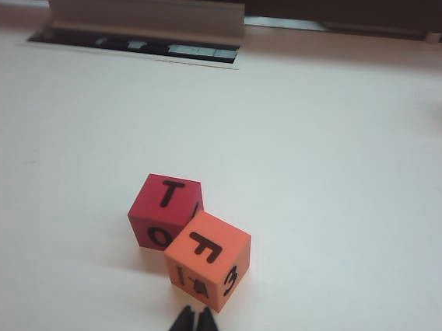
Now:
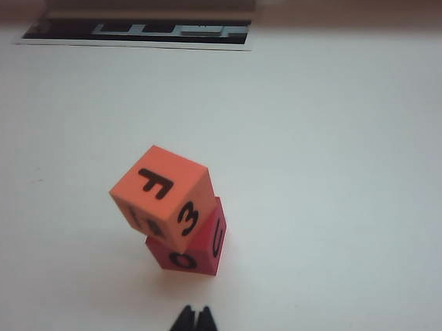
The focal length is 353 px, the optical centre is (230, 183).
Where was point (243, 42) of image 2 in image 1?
[232, 62]
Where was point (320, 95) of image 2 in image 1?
[297, 111]
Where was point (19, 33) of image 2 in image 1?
[22, 37]
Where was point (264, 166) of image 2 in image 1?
[245, 165]
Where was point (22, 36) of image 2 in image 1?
[26, 40]
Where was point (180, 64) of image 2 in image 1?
[173, 76]
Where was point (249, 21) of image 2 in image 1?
[238, 46]
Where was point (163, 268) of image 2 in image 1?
[144, 244]
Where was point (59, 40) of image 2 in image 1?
[61, 46]
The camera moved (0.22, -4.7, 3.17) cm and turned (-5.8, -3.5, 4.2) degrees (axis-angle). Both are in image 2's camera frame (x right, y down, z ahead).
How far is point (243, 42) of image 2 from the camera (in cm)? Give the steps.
Match in image 1: (232, 62)
Lens distortion: small
Without the rotation = (232, 62) rotated by (5.8, 3.5, -4.2) degrees = (244, 20)
Shift in y = 20 - 42 = -22 px
Pixels from centre = 20 - 183 = -163 px
Depth = (focal length · move down - pixels from centre · move ahead) / shift = (353 · (-4.7) - (-163) · 3.17) / (-22) = (-1659.1 - (-516.71)) / (-22) = -1142.39 / (-22) = 51.9 cm
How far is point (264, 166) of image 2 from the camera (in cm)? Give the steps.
Match in image 1: (245, 165)
Lens distortion: small
Without the rotation = (245, 165) rotated by (5.8, 3.5, -4.2) degrees = (264, 127)
Shift in y = 127 - 166 = -39 px
Pixels from centre = 127 - 183 = -56 px
Depth = (focal length · move down - pixels from centre · move ahead) / shift = (353 · (-4.7) - (-56) · 3.17) / (-39) = (-1659.1 - (-177.52)) / (-39) = -1481.58 / (-39) = 38.0 cm
